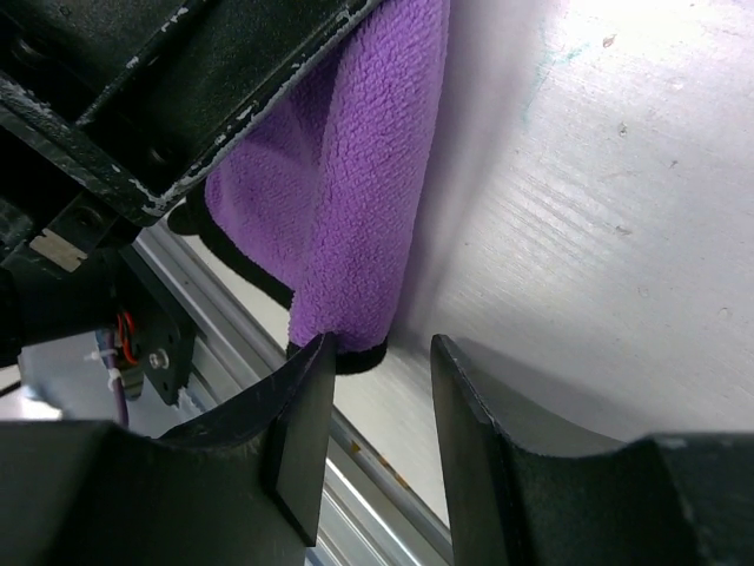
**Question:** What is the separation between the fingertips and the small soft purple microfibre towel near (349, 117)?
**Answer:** 7.0 cm

